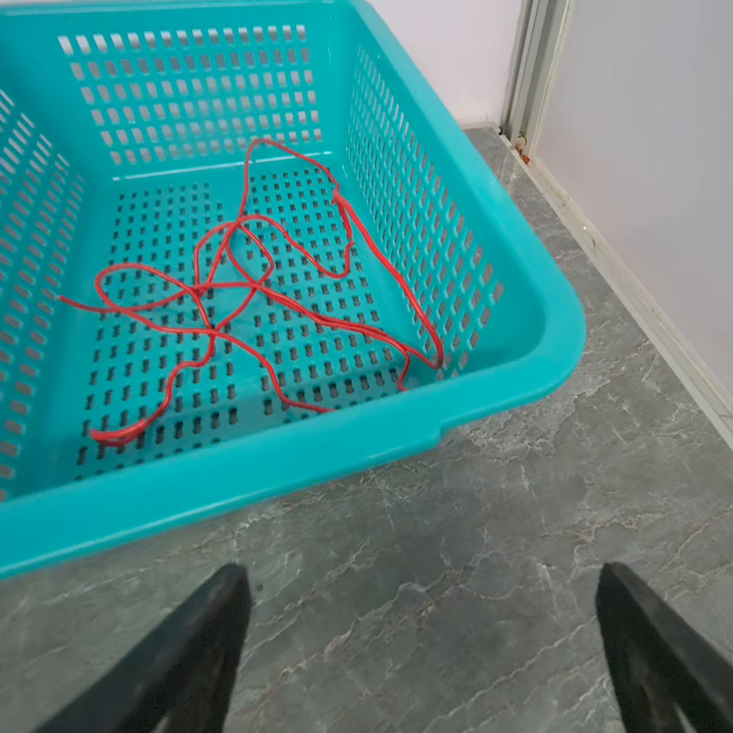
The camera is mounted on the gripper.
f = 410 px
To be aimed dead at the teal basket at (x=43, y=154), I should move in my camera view up.
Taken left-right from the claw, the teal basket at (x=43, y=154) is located 0.248 m left.
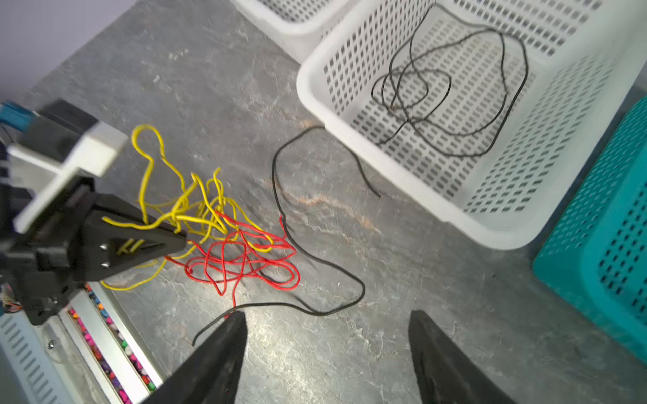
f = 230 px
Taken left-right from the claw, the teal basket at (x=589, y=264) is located 0.211 m right.
